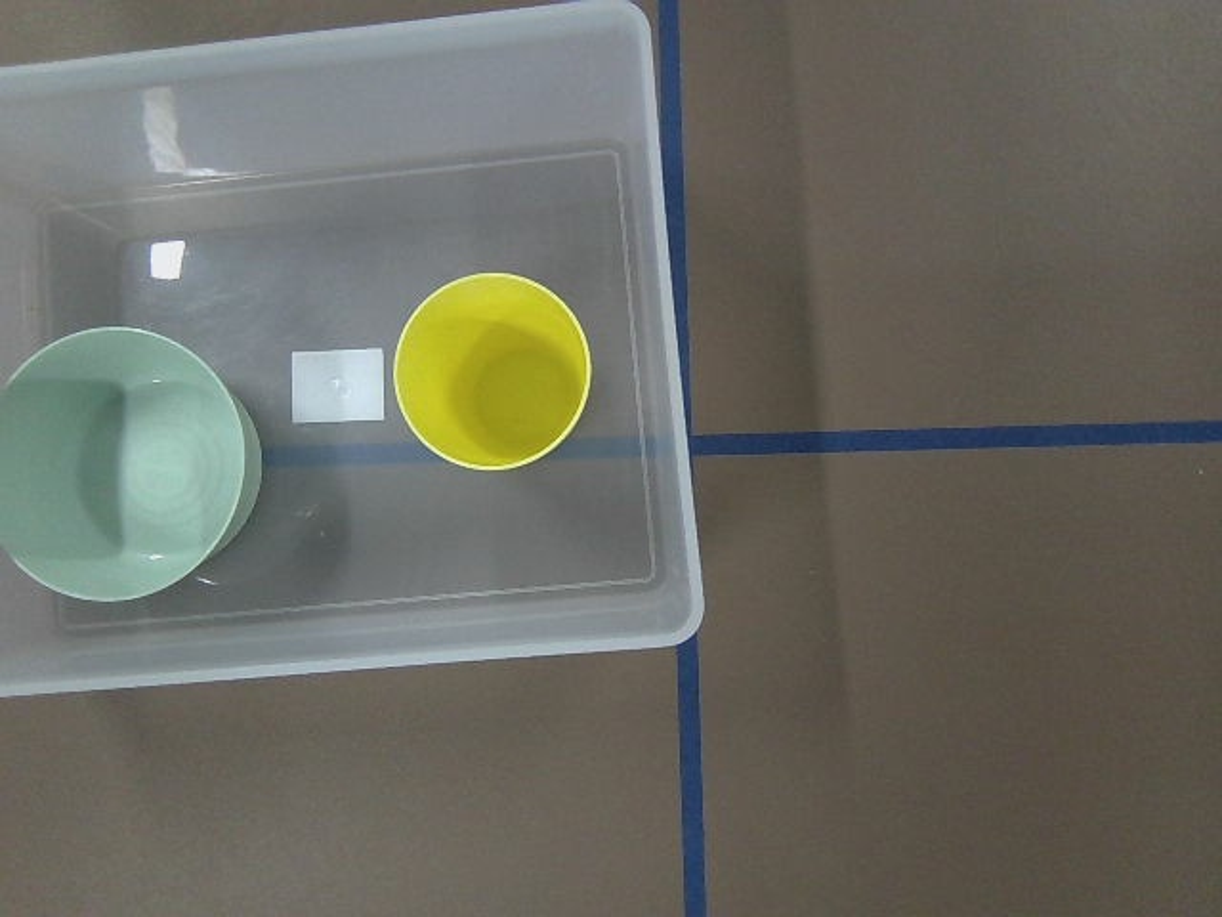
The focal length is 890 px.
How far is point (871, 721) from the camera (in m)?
0.408
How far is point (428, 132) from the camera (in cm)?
41.0
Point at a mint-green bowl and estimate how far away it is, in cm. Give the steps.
Position in the image: (128, 447)
Edge pixels: (130, 329), (130, 598)
Size in the image = 598 − 329 = 269 px
Real size ≈ 11.9 cm
Depth = focal length × real size / size in the image = 890 × 11.9 / 269 = 39.4 cm
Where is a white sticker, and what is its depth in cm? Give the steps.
Position in the image: (337, 383)
Edge pixels: (293, 387), (383, 384)
Size in the image = √((383 − 293)² + (387 − 384)²) = 90 px
Real size ≈ 4.4 cm
Depth = focal length × real size / size in the image = 890 × 4.4 / 90 = 43.5 cm
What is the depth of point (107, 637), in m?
0.424
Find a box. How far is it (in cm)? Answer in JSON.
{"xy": [256, 201], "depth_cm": 43.5}
